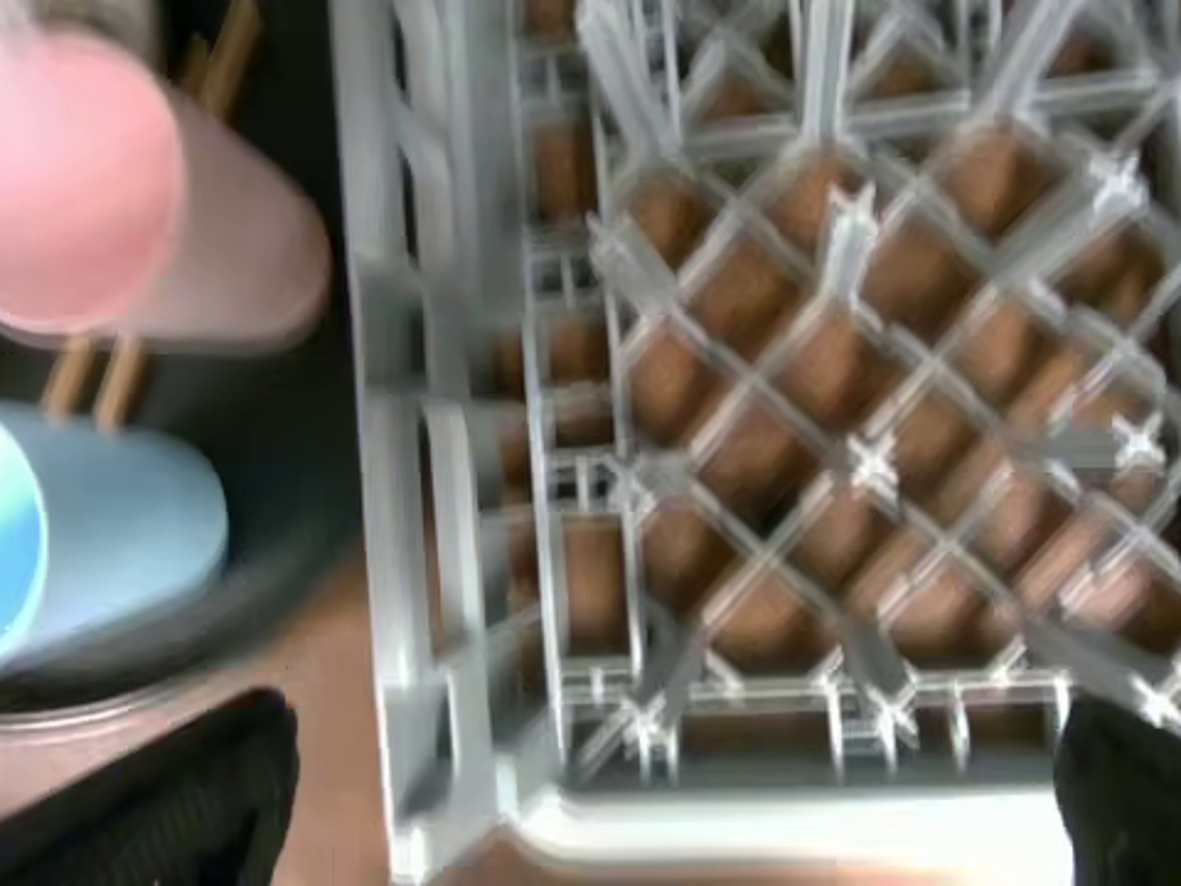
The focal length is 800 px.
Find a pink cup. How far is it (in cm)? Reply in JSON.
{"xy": [119, 222], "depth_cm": 23.3}
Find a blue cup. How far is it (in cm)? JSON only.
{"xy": [57, 520], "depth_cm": 20.8}
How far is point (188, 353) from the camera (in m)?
0.292
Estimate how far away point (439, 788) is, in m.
0.185
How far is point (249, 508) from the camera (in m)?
0.288
